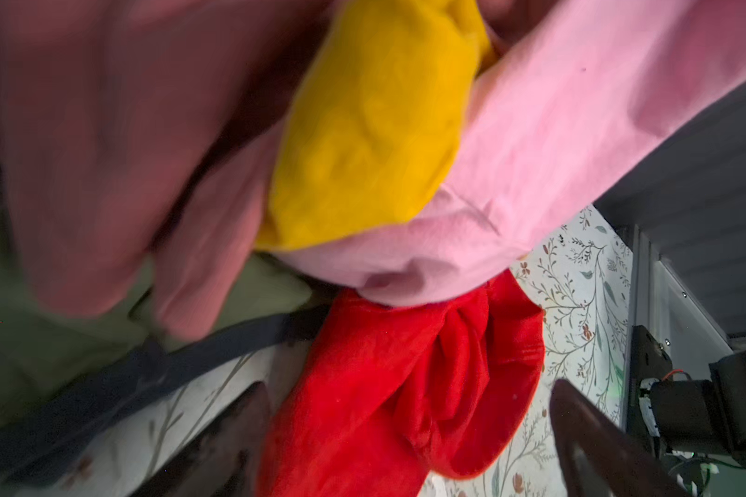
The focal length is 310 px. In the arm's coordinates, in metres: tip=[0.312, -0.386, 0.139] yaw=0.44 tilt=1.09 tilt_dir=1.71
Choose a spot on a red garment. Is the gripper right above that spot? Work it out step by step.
Red garment: at (410, 398)
Spot straight below the gripper: (320, 410)
Error right in the picture: about 0.062 m
Error up in the picture: about 0.007 m
Picture right, in the arm's axes = (cos(yaw), sin(yaw)) = (cos(0.44), sin(0.44)) = (0.905, 0.426)
Picture up, in the arm's axes = (-sin(yaw), cos(yaw)) = (-0.426, 0.905)
Move = error right * picture right + error up * picture up = 0.062 * (0.905, 0.426) + 0.007 * (-0.426, 0.905) = (0.053, 0.033) m
Goal = tip + move = (0.312, -0.386) + (0.053, 0.033) = (0.365, -0.353) m
Distance to move = sqrt(0.053^2 + 0.033^2) = 0.062 m
Lined up (within 0.02 m)? 0.062 >= 0.02, so no
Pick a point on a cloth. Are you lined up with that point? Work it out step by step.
Cloth: at (669, 20)
Spot straight below the gripper: (320, 410)
Error right in the picture: about 0.050 m
Error up in the picture: about 0.099 m
Picture right, in the arm's axes = (cos(yaw), sin(yaw)) = (cos(0.44), sin(0.44)) = (0.905, 0.426)
Picture up, in the arm's axes = (-sin(yaw), cos(yaw)) = (-0.426, 0.905)
Move = error right * picture right + error up * picture up = 0.050 * (0.905, 0.426) + 0.099 * (-0.426, 0.905) = (0.003, 0.111) m
Goal = tip + move = (0.312, -0.386) + (0.003, 0.111) = (0.315, -0.275) m
Distance to move = sqrt(0.003^2 + 0.111^2) = 0.111 m
Lined up (within 0.02 m)? 0.111 >= 0.02, so no
